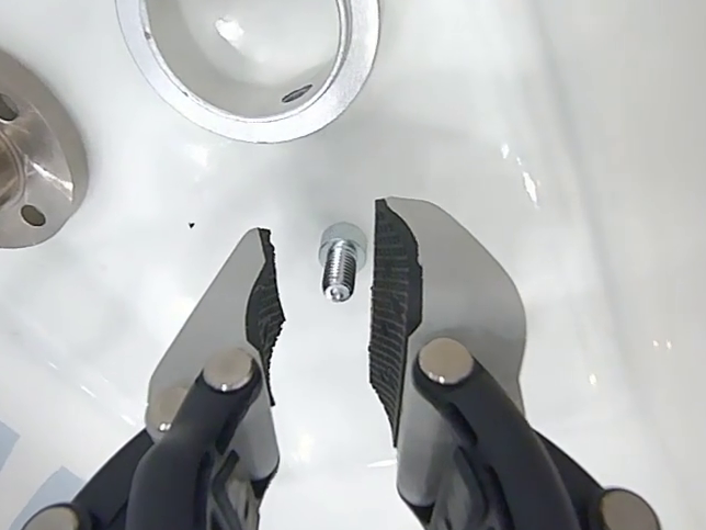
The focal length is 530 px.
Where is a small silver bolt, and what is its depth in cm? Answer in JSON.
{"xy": [336, 263], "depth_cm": 13.8}
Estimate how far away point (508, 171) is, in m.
0.128
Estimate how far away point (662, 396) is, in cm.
17.6
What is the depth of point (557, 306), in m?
0.156
